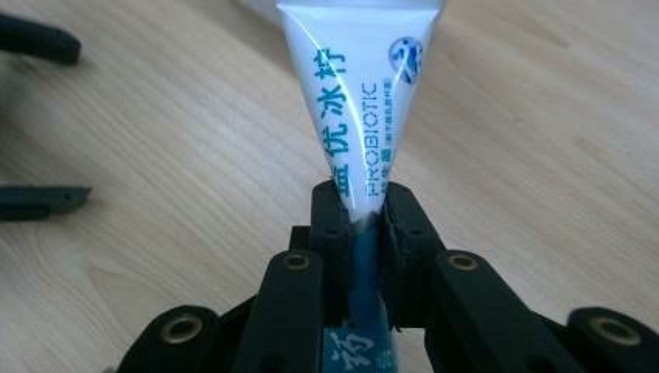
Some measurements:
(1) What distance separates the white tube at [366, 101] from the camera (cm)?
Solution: Around 8.6 cm
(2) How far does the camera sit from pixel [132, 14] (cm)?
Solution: Around 22.5 cm
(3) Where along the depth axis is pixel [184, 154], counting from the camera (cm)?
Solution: Around 19.8 cm
